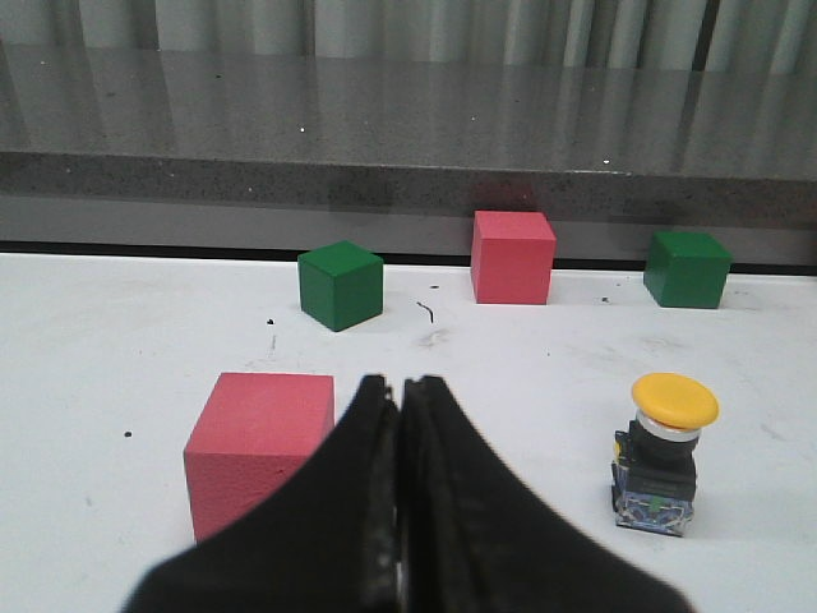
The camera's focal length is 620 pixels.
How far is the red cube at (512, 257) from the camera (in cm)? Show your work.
Actual size ~ 7.9 cm
Edges: (512, 302), (514, 212)
Size in pixels = sqrt((514 - 512)**2 + (302 - 212)**2) = 90 px
Depth = focal length * actual size / size in pixels = 620 * 7.9 / 90 = 54.4 cm
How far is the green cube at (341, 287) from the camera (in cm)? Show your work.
Actual size ~ 6.8 cm
Edges: (338, 243), (344, 327)
Size in pixels = sqrt((344 - 338)**2 + (327 - 243)**2) = 84 px
Depth = focal length * actual size / size in pixels = 620 * 6.8 / 84 = 50.2 cm
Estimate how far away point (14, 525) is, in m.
0.31
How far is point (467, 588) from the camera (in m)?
0.06
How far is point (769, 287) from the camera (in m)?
0.56
